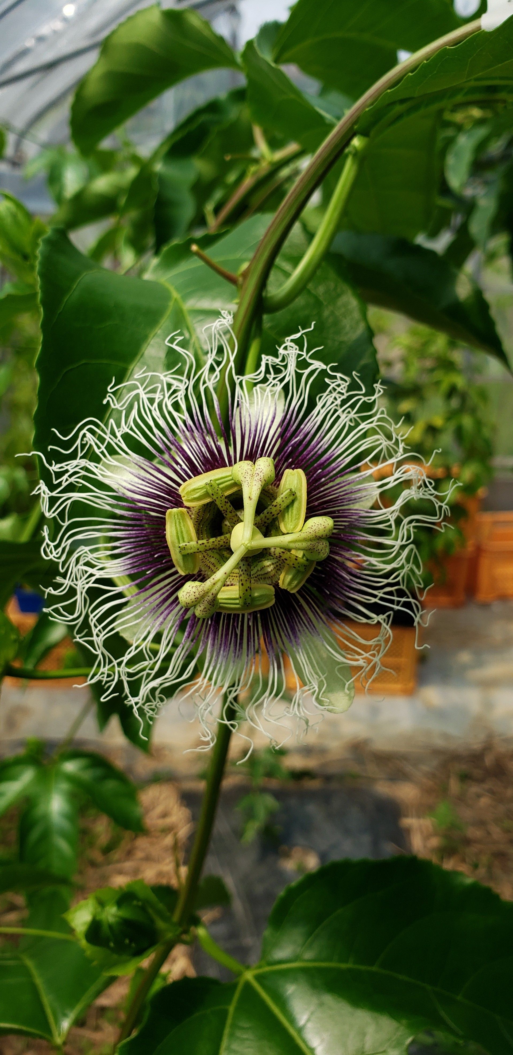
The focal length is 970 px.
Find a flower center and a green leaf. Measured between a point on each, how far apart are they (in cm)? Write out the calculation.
Flower center: at (244, 536), depth: about 15.8 cm
Green leaf: at (88, 334), depth: about 17.4 cm
Gap across the image: about 4.6 cm
Depth gap = 17.4 - 15.8 = 1.6 cm
Distance = sqrt(gap across the image^2 + depth gap^2) = sqrt(4.6^2 + 1.6^2) = 4.9 cm
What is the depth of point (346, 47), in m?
0.220
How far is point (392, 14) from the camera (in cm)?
20.6
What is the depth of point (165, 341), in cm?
18.0
